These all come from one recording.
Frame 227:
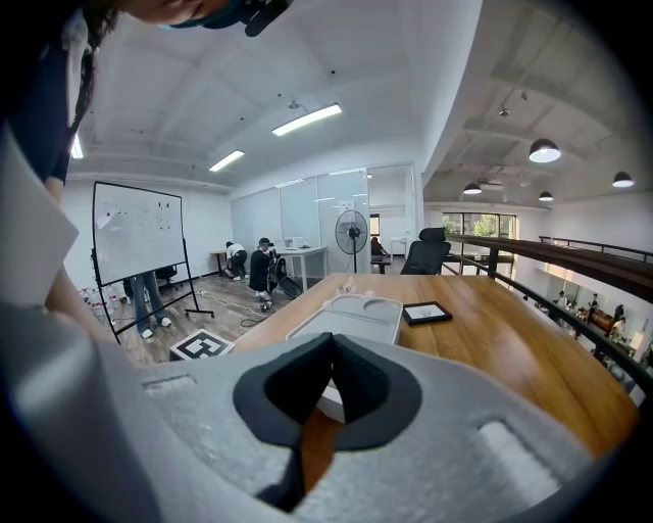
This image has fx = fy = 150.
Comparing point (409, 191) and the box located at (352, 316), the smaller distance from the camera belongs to the box located at (352, 316).
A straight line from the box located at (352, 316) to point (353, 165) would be 3.1 metres long.
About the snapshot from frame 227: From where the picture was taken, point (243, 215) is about 4.2 metres away.
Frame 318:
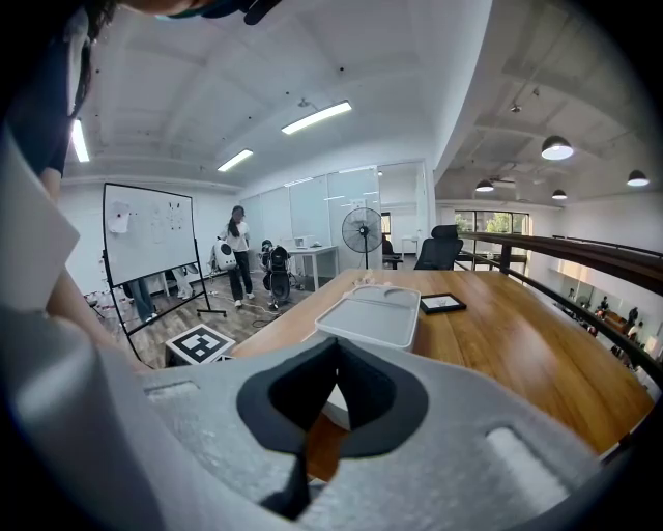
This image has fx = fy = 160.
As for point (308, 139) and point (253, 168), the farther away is point (253, 168).
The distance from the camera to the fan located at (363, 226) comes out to 2.7 metres.
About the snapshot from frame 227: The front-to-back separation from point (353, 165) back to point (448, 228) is 1.4 metres.
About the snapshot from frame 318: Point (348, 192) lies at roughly 3.0 metres from the camera.
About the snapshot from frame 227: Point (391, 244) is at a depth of 4.2 metres.
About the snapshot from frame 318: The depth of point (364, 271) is 1.0 metres.
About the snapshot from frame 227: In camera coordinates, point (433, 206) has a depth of 4.1 metres.
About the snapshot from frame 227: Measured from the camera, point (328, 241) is 3.1 metres away.
